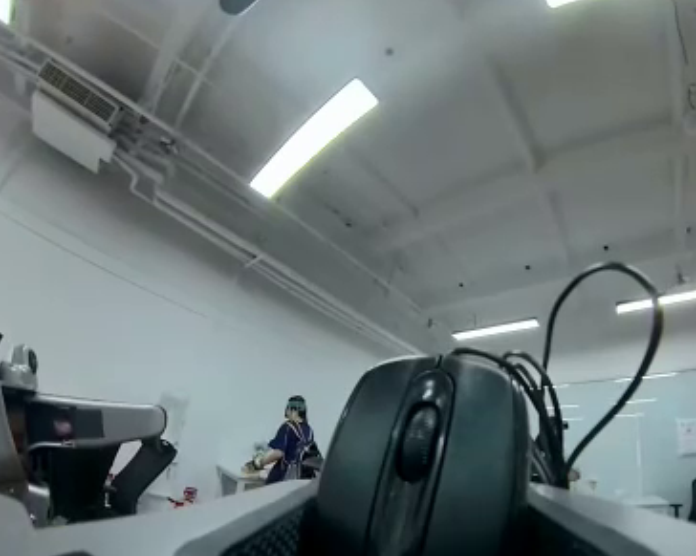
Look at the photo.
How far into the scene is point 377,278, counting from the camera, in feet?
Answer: 10.6 feet
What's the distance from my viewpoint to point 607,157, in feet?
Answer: 6.3 feet
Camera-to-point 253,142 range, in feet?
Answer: 9.6 feet
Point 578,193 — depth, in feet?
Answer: 7.9 feet
